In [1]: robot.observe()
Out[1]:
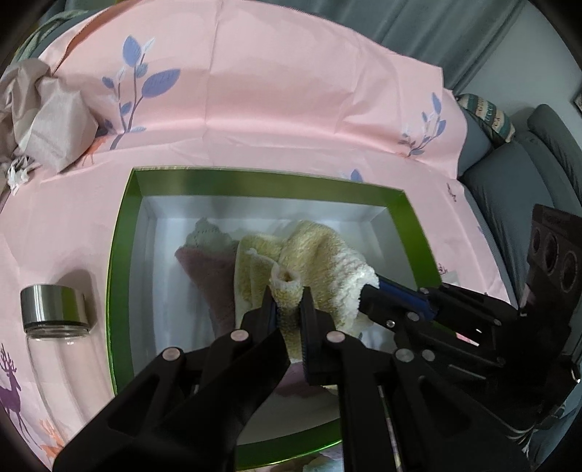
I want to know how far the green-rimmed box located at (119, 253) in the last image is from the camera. 4.3 inches
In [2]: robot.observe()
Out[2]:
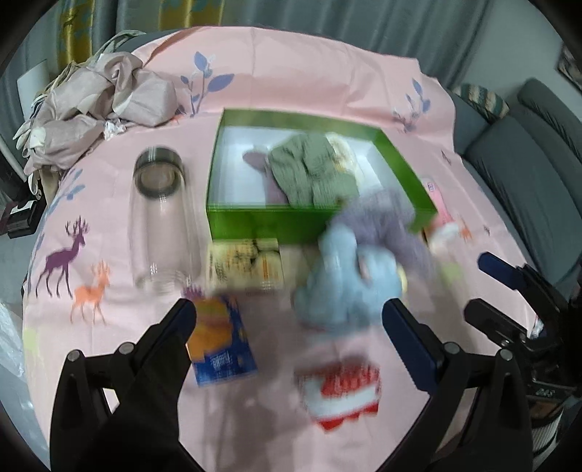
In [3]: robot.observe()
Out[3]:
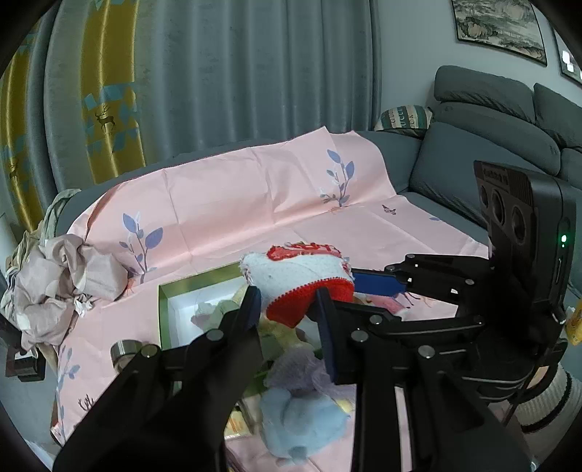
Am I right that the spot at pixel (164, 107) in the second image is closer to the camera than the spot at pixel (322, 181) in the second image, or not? no
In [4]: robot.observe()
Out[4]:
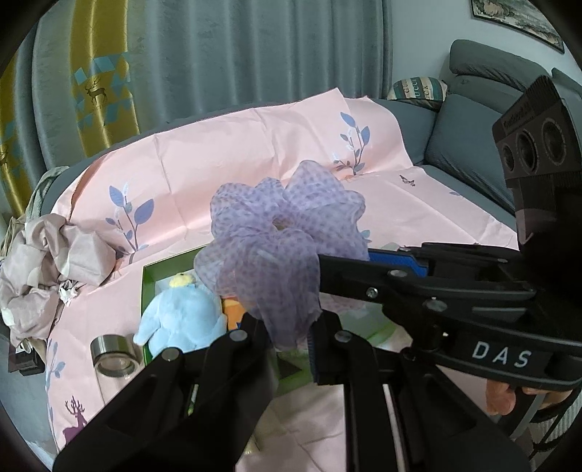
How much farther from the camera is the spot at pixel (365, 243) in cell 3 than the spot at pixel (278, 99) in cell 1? 8.2 inches
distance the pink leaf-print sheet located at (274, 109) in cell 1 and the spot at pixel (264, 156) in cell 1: 4.3 inches
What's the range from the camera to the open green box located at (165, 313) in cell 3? 11.7 inches
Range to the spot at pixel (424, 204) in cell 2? 10.3 inches
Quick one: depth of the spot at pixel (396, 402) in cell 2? 6.5 inches
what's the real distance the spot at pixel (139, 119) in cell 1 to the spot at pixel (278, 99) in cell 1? 8.7 inches
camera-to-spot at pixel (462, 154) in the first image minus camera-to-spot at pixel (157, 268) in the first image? 16.9 inches
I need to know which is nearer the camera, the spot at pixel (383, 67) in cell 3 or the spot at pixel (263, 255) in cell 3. the spot at pixel (263, 255) in cell 3
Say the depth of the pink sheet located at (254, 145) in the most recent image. 18.2 inches
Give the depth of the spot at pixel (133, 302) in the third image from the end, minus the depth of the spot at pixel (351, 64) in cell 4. -29.8 inches
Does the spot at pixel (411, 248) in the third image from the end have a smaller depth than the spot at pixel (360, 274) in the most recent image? no
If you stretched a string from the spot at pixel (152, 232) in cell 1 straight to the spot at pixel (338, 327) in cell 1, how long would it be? 6.8 inches
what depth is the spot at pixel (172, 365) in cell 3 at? 2.4 inches
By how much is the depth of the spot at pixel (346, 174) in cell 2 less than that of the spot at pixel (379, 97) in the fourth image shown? 34.9 inches
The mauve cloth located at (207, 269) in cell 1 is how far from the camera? 6.8 inches
